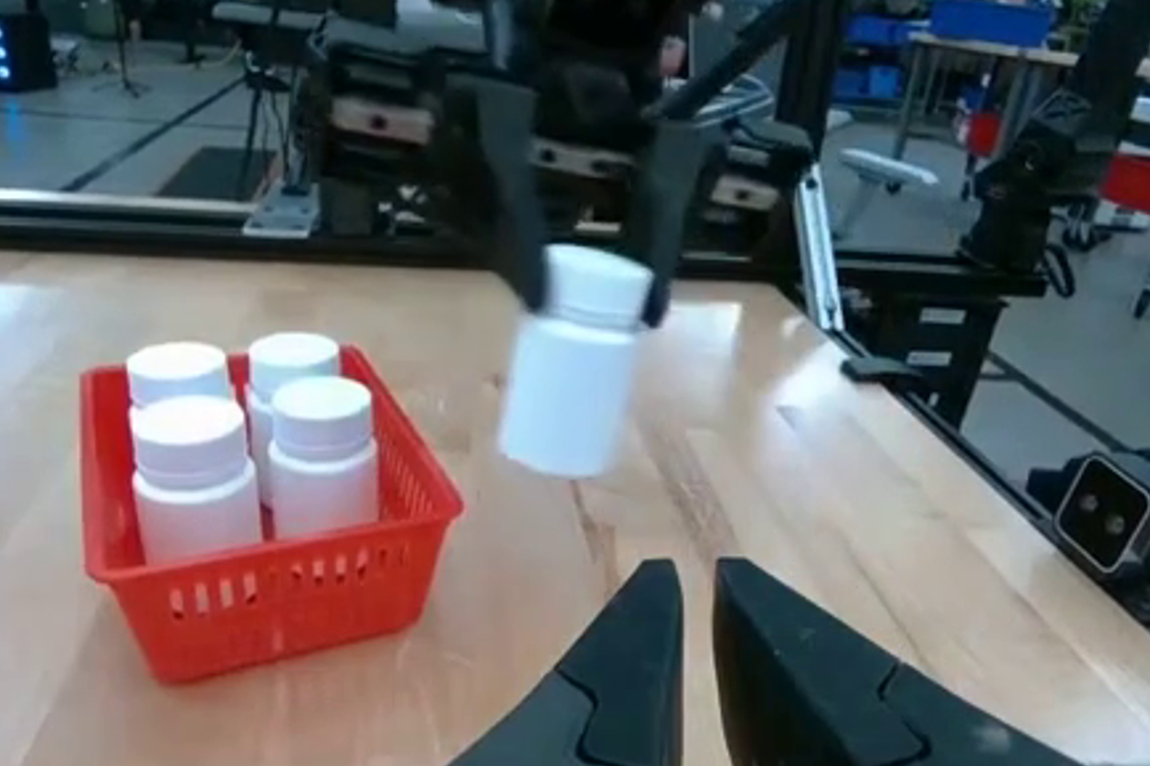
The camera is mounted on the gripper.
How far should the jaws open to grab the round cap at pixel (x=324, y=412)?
roughly 32 mm
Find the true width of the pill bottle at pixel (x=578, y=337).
About 38 mm, judging by the image.
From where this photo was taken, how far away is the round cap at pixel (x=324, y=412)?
Its depth is about 303 mm.
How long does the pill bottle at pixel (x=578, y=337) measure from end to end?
Best guess, 71 mm.
